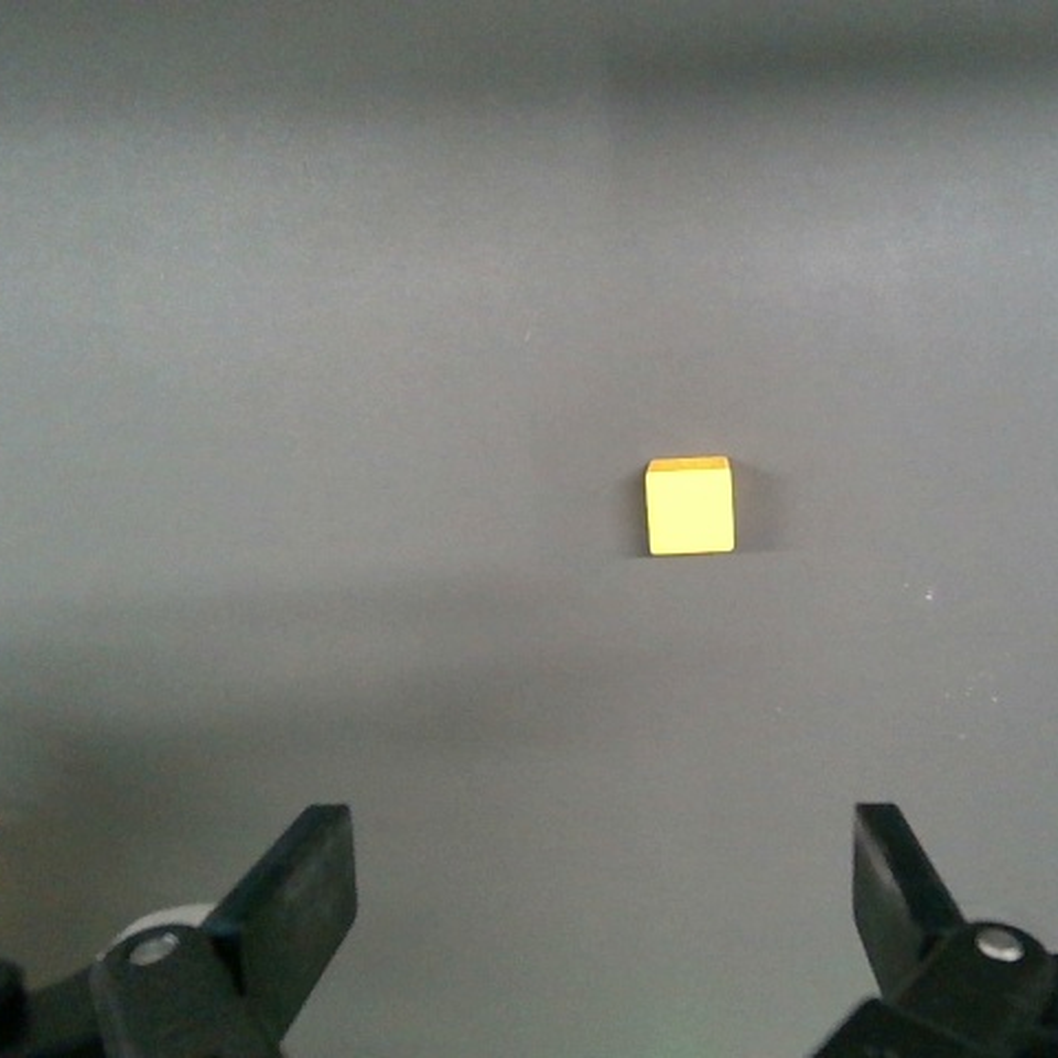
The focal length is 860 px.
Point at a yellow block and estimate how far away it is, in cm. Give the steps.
Position in the image: (688, 508)
Edges: (644, 506), (735, 506)
Apparent span = 735 - 644 = 91 px
True span ≈ 5.3 cm
Depth = focal length · true span / apparent span = 860 · 5.3 / 91 = 50.1 cm
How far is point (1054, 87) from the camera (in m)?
0.491
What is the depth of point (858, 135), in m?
0.502
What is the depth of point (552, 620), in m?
0.578
